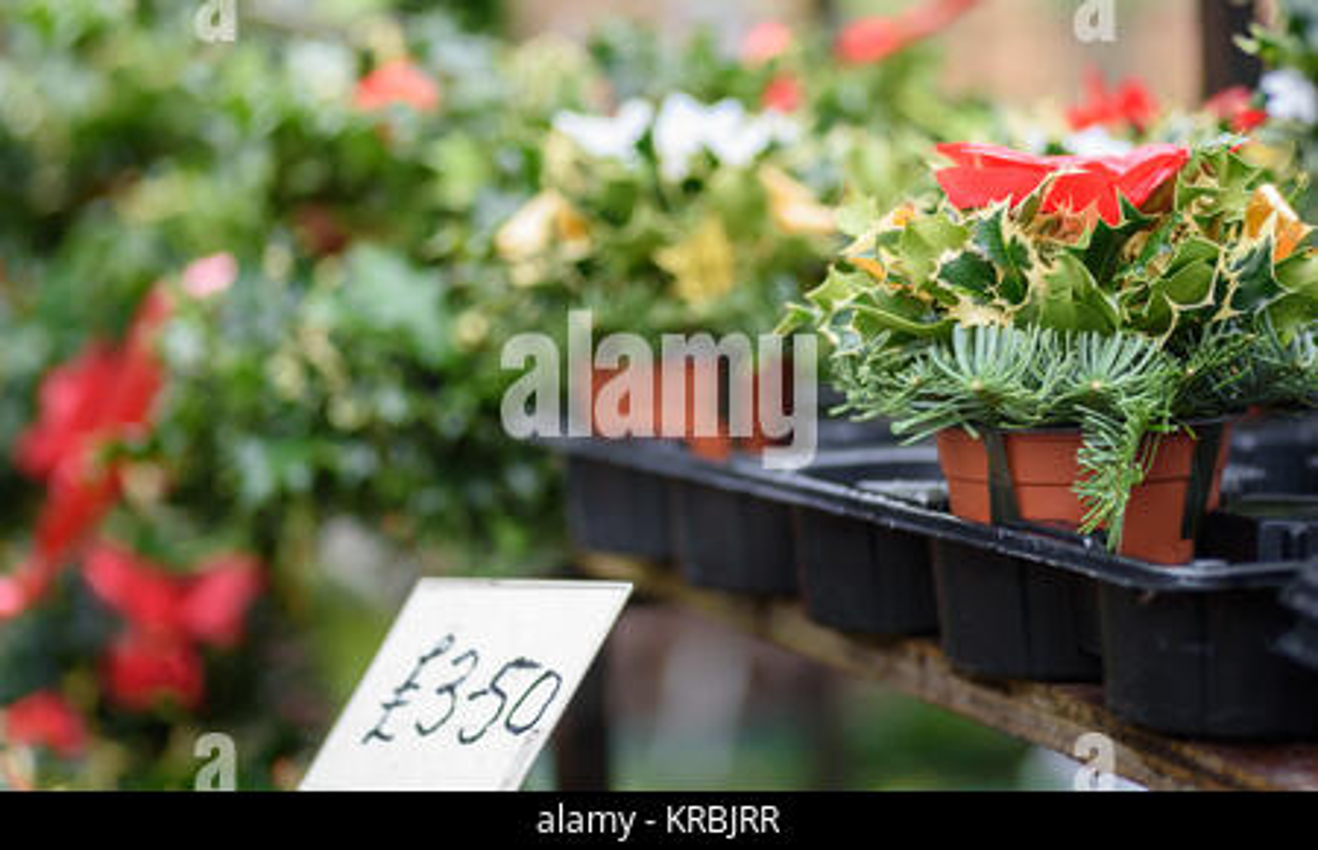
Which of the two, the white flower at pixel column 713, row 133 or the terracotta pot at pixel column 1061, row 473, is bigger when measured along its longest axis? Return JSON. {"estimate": "terracotta pot"}
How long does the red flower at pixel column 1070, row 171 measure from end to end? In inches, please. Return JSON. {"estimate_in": 4.1}
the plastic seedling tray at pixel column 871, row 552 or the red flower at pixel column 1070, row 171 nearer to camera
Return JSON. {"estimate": "red flower"}
